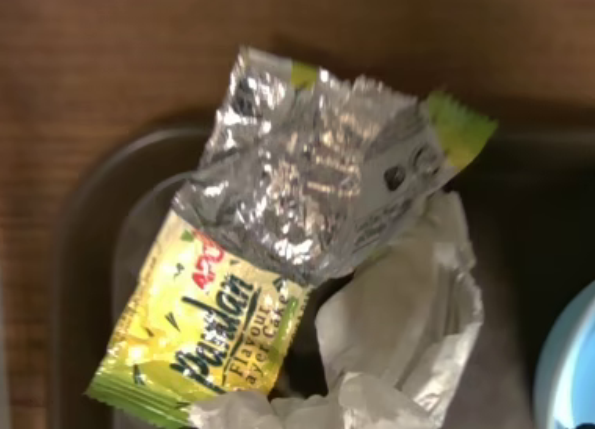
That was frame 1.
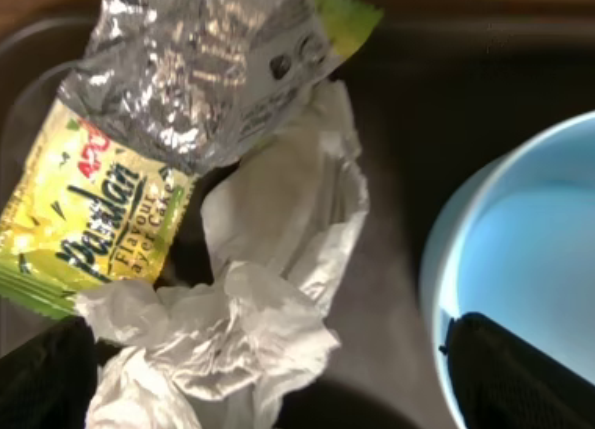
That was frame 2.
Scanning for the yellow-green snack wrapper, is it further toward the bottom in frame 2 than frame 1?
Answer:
no
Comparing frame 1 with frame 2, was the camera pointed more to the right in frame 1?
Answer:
no
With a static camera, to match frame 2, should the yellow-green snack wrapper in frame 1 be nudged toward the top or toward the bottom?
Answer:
toward the top
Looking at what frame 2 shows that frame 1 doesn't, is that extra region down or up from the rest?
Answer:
down
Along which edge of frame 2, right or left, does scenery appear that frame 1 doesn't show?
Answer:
right
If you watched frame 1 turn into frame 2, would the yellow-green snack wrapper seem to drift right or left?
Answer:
left
